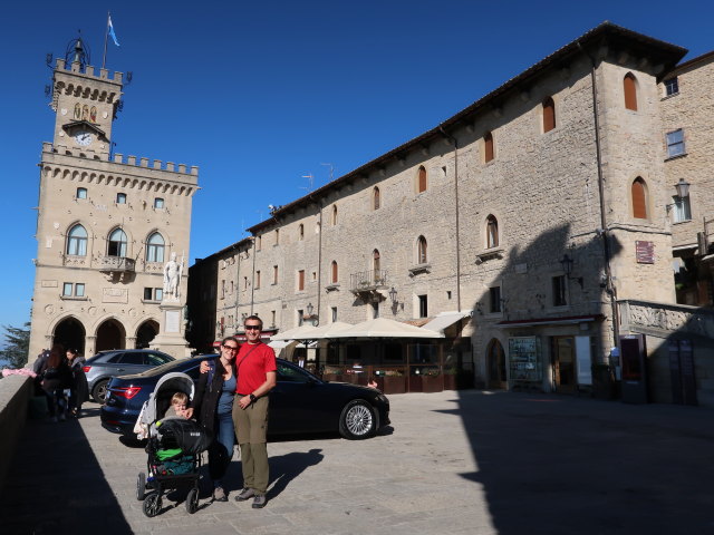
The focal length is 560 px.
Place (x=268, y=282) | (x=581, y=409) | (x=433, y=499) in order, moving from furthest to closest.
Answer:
(x=268, y=282) → (x=581, y=409) → (x=433, y=499)

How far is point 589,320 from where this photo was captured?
16.9m

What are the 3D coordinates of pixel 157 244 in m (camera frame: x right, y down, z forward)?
(-15.14, -1.74, 42.72)

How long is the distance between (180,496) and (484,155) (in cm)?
1989

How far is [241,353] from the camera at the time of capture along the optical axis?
18.7ft

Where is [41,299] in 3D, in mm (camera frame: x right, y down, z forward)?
(-21405, 2159, 38156)

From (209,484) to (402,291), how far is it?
69.7ft

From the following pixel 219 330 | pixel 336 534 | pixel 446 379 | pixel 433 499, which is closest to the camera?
pixel 336 534

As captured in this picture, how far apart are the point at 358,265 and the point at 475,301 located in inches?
371

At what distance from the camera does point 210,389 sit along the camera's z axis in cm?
565

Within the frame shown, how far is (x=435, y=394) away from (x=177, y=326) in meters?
14.3

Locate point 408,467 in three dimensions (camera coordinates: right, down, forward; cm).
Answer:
(65, 252, 708)

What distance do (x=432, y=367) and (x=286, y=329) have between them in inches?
711

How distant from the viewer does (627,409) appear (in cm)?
1387

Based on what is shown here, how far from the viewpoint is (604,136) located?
17.5m

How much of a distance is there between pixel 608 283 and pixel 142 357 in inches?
541

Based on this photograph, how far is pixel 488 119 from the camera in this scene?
22.8 metres

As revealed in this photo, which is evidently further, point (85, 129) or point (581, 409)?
point (85, 129)

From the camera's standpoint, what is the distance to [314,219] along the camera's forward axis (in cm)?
3544

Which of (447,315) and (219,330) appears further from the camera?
(219,330)

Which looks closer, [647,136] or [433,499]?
[433,499]

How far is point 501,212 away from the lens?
70.4ft

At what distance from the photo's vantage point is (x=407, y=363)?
19.8m
